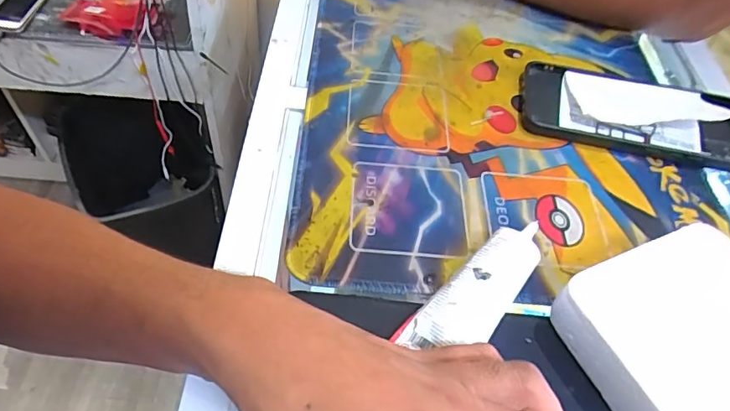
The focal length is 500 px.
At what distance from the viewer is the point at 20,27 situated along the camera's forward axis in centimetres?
82.9

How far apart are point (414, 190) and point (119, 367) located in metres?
1.177

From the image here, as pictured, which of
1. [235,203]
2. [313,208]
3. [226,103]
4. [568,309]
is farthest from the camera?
[226,103]

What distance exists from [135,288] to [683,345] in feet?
0.927

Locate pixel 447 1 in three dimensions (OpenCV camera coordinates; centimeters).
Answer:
(8.1, -20.3, 49.6)

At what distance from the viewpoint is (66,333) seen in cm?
26.2

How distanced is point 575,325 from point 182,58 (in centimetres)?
81.9

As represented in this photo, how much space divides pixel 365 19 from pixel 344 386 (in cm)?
36.8

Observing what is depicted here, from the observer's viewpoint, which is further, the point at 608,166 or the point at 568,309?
the point at 608,166

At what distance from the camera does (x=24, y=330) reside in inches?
10.81

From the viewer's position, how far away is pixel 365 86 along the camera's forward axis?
42.0 centimetres

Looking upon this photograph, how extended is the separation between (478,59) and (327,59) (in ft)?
0.443

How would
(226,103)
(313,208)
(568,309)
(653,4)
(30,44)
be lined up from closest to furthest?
(568,309), (313,208), (653,4), (30,44), (226,103)

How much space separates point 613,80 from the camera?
0.412 m

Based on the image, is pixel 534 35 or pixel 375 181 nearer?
pixel 375 181

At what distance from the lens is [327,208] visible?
1.109 ft

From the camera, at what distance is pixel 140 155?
56.85 inches

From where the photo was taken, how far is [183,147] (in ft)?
3.444

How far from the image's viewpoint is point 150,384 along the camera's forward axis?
122.7 cm

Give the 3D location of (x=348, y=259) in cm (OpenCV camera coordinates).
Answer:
(-1.1, 3.4, 31.7)

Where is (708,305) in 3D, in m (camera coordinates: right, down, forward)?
(0.186, 0.054, 0.288)

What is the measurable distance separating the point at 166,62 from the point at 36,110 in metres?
0.760

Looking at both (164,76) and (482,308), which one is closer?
(482,308)
